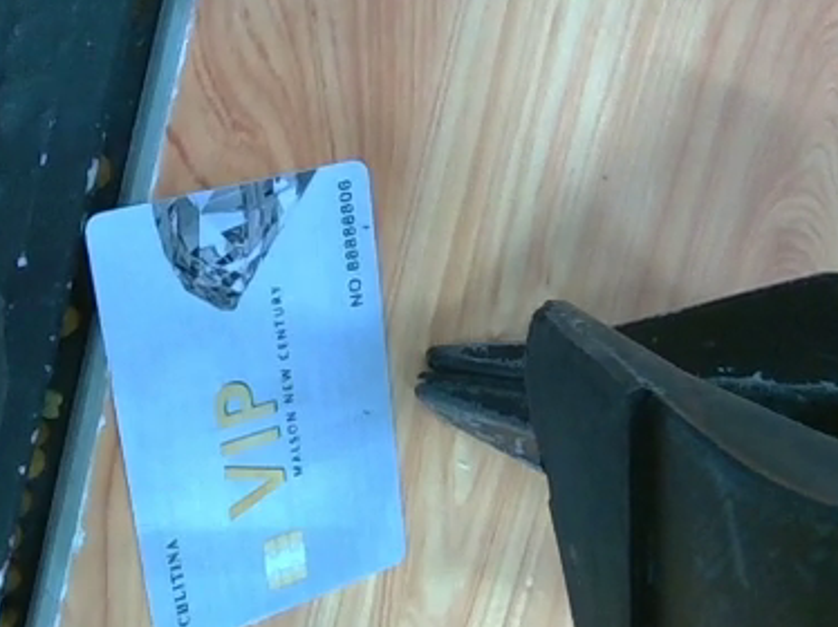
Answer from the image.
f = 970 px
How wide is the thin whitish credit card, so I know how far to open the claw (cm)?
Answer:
Something like 5.4 cm.
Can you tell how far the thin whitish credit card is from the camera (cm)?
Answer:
About 17.3 cm from the camera.
